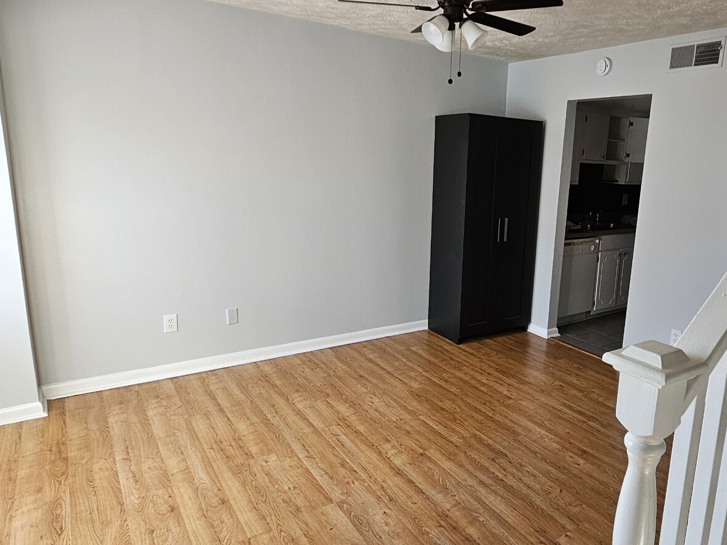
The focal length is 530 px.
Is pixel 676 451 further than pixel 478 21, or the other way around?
pixel 478 21

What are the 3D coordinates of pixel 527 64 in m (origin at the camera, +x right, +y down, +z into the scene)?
(1.51, -1.89, 4.55)

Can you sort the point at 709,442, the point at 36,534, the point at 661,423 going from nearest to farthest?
the point at 661,423 → the point at 709,442 → the point at 36,534

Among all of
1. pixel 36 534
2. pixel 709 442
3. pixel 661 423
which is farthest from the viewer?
pixel 36 534

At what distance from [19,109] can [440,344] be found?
3179 mm

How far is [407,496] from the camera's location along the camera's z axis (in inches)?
97.4

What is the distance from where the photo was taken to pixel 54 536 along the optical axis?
2438 mm

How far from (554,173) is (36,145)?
11.8ft

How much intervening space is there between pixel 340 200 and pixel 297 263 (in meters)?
0.60

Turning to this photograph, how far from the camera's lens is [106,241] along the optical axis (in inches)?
144

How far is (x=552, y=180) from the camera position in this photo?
4.37m

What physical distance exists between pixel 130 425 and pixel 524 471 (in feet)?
7.35

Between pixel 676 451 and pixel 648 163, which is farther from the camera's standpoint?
pixel 648 163

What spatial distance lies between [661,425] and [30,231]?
361 cm

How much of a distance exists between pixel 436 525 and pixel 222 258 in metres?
2.44

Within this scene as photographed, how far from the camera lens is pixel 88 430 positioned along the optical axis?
3294mm

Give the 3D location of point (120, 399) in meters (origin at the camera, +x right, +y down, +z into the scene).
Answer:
(-1.46, 0.80, 3.67)

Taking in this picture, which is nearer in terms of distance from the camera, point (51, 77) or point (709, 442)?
point (709, 442)

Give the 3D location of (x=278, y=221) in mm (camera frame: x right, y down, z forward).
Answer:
(-580, -379, 4094)

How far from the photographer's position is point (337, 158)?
419cm

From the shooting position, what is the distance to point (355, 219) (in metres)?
4.37

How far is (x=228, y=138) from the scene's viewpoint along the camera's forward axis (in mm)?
3816

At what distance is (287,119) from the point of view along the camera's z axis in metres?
3.97
